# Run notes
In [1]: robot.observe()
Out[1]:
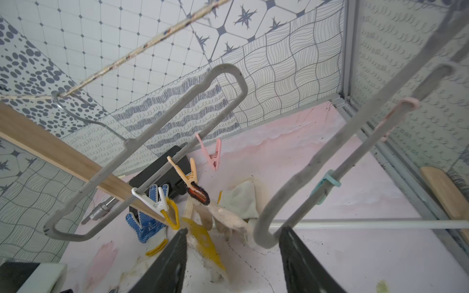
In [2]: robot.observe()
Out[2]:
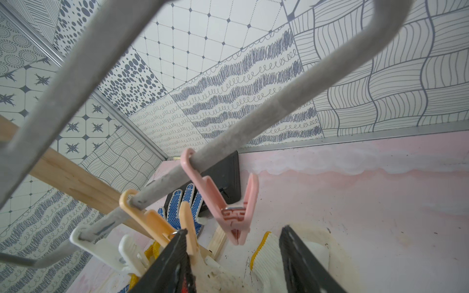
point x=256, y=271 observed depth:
11.2 inches.
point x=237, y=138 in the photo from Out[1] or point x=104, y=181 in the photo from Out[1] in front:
Point x=104, y=181 in the photo from Out[1].
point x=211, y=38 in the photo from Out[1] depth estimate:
17.8 inches.
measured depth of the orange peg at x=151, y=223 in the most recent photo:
4.8 inches.
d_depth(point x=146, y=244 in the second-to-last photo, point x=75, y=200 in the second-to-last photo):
11.8 inches.
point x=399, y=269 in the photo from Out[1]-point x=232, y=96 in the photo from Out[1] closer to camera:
Point x=399, y=269 in the photo from Out[1].
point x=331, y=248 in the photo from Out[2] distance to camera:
10.2 inches.
